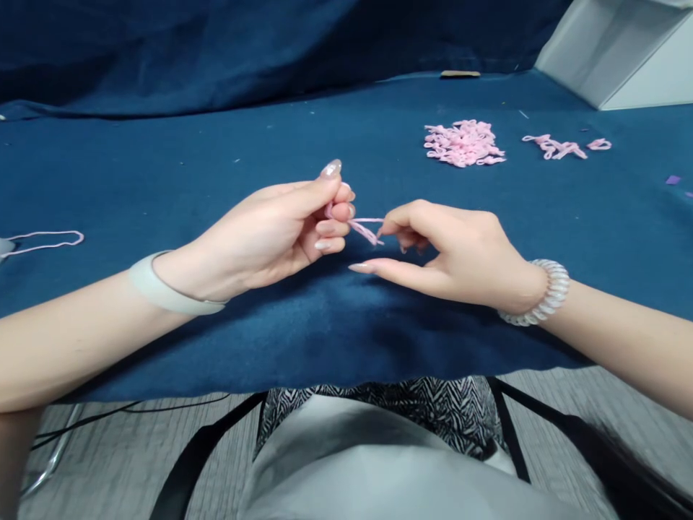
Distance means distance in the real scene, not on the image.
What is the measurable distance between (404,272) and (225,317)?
0.567ft

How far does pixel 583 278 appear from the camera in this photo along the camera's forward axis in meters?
0.21

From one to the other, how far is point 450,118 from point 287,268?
1.447 ft

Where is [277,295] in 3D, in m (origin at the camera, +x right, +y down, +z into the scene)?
(-0.066, 0.045, 0.221)

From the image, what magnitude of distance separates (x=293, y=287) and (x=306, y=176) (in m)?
0.22

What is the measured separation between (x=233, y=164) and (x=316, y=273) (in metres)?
0.27

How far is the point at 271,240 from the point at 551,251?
0.28m

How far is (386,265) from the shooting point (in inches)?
6.09

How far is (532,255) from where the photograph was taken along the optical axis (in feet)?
0.76

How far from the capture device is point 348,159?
0.33 metres

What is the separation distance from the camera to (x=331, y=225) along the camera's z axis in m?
0.14

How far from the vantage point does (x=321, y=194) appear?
0.14 meters

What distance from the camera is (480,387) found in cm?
36.4

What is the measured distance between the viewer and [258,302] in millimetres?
219

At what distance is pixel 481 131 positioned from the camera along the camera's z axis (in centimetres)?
33.2

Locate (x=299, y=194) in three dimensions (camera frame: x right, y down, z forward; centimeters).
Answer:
(-2.7, -5.1, 13.2)

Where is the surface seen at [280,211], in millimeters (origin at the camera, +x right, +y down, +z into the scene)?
(-36, -35, 127)
